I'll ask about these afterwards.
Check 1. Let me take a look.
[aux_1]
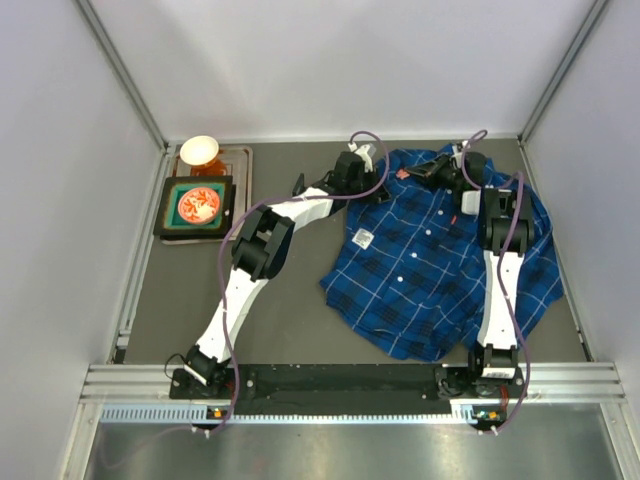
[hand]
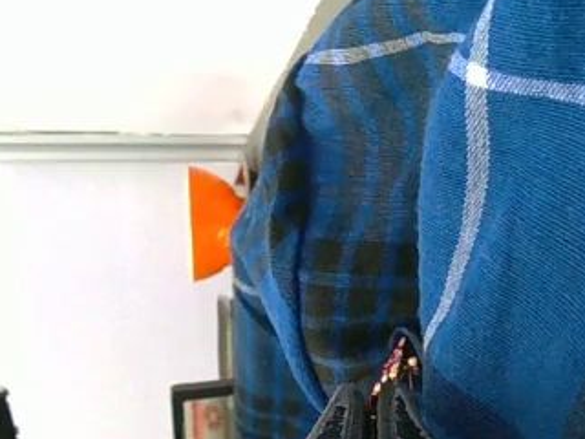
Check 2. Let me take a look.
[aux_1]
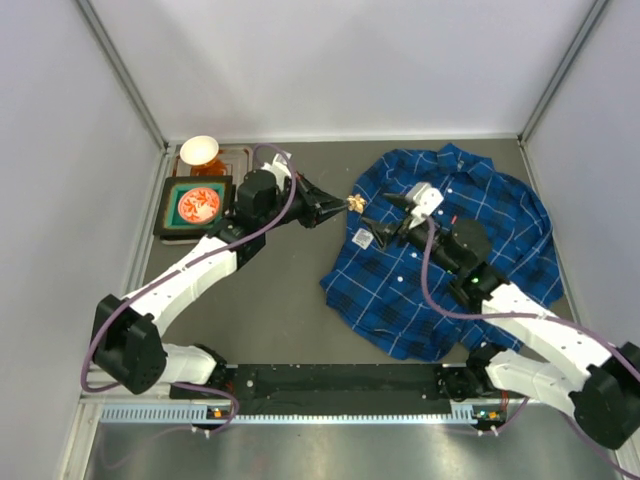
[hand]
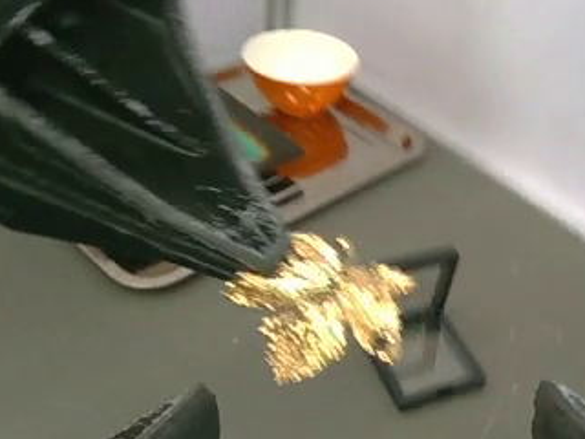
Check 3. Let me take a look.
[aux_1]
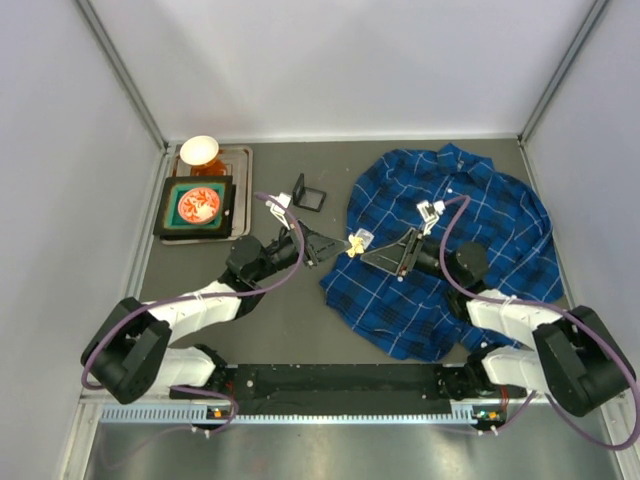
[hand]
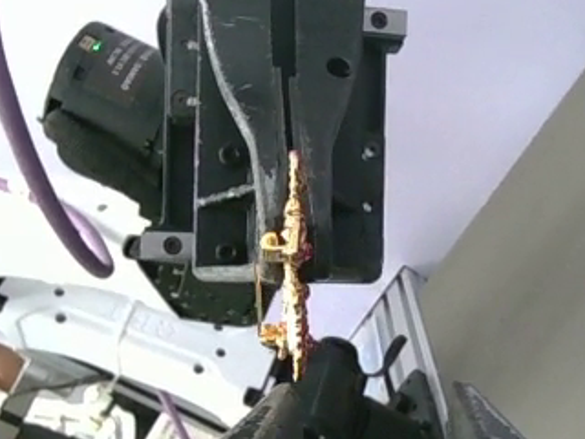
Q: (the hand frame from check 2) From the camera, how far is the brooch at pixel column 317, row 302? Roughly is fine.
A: around 7 inches
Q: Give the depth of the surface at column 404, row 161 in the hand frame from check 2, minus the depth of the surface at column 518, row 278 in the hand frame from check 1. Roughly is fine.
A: 25 inches
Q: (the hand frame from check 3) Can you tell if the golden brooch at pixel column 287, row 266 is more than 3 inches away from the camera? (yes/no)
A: yes
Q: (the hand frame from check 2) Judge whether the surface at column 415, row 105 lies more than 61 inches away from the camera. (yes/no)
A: no
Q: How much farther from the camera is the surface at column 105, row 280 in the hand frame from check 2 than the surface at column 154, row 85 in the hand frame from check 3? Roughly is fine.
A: 10 inches
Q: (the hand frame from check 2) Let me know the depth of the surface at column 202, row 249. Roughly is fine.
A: around 7 inches
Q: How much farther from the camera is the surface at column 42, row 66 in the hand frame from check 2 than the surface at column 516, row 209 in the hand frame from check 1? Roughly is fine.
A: 4 inches
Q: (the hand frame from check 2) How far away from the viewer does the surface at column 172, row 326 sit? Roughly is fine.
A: around 21 inches
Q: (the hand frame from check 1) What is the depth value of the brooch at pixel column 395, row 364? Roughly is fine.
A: around 6 inches
